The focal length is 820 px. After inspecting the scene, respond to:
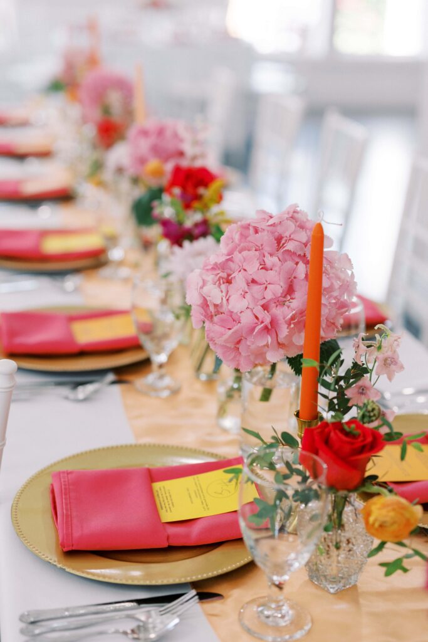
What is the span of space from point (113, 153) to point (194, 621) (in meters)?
1.57

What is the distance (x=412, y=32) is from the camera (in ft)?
39.0

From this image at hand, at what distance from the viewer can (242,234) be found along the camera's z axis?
3.31ft

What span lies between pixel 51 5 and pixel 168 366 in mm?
8338

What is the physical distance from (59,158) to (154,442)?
96.4 inches

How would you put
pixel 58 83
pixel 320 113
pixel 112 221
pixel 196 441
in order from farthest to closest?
pixel 320 113, pixel 58 83, pixel 112 221, pixel 196 441

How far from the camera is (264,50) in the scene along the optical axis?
11383mm

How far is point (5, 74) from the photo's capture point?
763 centimetres

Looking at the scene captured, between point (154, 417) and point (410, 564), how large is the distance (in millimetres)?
512

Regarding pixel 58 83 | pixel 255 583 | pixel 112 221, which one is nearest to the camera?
pixel 255 583

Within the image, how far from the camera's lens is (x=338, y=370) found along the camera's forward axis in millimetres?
883

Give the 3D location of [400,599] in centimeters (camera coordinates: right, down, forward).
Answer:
(21, 31, 92)

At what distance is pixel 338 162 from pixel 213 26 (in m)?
7.69

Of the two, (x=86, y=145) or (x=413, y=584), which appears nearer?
(x=413, y=584)

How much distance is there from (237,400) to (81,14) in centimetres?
869

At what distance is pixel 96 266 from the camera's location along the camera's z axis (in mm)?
2102

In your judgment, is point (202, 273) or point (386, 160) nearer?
point (202, 273)

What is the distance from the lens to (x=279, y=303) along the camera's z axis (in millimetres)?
979

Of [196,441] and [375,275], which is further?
[375,275]

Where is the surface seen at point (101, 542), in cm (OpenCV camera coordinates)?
(-13, 25, 94)

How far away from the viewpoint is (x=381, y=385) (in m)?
1.50

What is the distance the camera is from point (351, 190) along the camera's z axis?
266cm

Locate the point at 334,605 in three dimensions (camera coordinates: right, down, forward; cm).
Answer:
(13, 31, 90)
